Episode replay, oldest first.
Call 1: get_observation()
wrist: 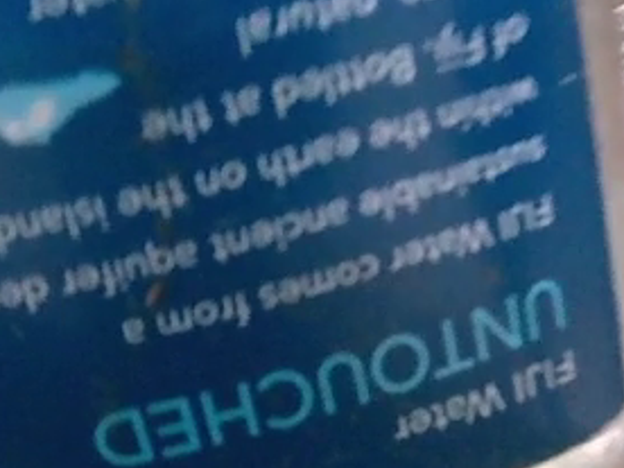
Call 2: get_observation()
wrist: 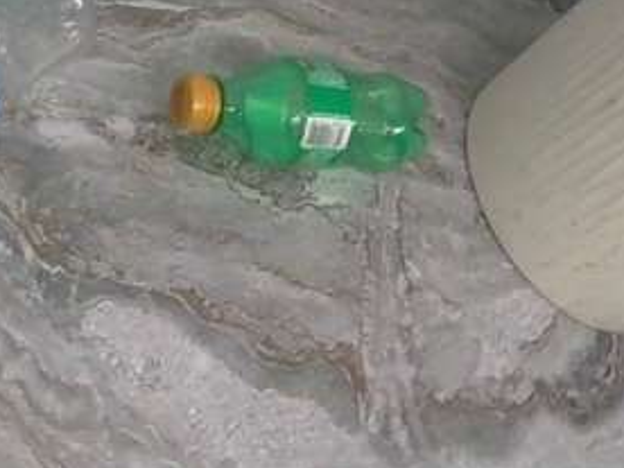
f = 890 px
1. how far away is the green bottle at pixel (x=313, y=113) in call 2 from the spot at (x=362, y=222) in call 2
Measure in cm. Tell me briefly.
Approximately 9.5 cm.
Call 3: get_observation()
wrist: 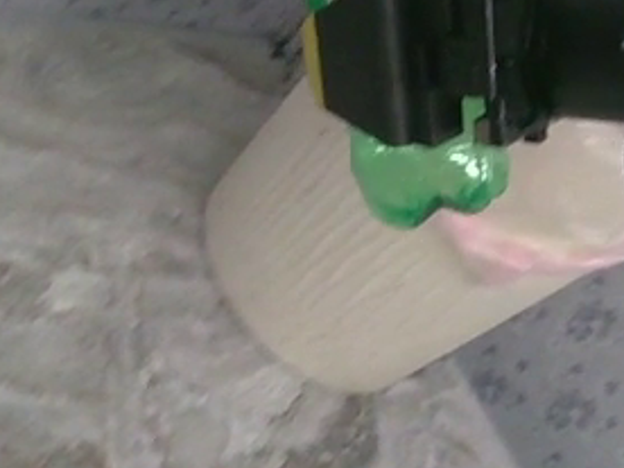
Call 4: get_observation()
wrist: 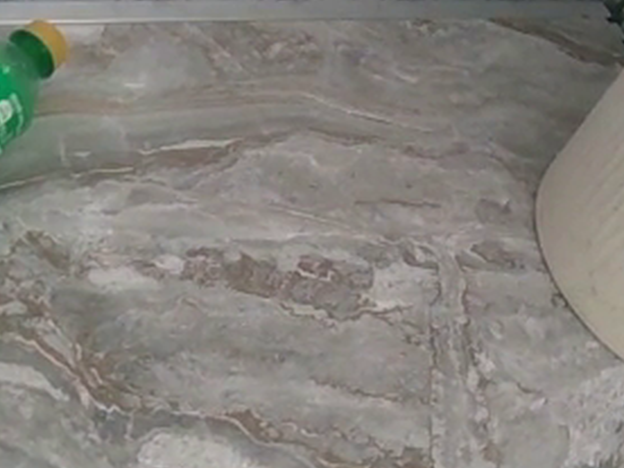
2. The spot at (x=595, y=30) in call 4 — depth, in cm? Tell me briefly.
82.6 cm from the camera.
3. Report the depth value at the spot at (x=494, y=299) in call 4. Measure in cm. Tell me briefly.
I'd say 58.3 cm.
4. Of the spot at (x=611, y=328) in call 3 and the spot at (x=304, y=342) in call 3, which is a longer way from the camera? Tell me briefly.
Probably the spot at (x=611, y=328) in call 3.
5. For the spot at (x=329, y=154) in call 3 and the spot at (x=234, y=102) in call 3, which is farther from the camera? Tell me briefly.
It's the spot at (x=234, y=102) in call 3.
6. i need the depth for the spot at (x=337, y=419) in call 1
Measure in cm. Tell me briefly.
5.3 cm from the camera.
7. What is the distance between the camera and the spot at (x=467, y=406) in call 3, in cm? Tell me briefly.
I'd estimate 78.2 cm.
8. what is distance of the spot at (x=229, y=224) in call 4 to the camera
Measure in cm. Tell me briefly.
54.1 cm.
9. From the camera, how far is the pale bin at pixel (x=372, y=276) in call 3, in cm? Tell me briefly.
Estimated at 58.2 cm.
